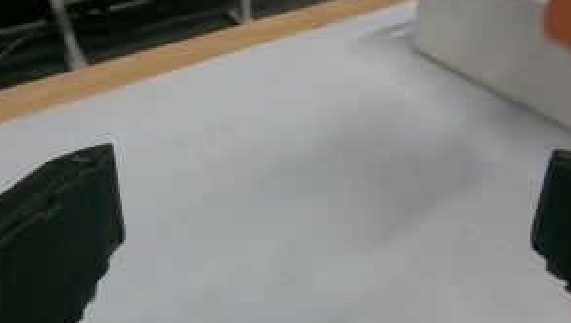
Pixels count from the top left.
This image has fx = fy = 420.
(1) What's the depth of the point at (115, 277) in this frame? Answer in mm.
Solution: about 244 mm
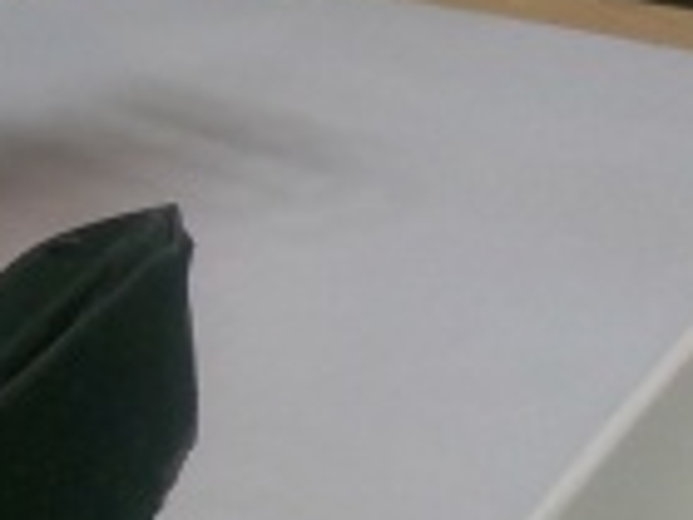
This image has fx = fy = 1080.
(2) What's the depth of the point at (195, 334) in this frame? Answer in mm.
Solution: about 341 mm
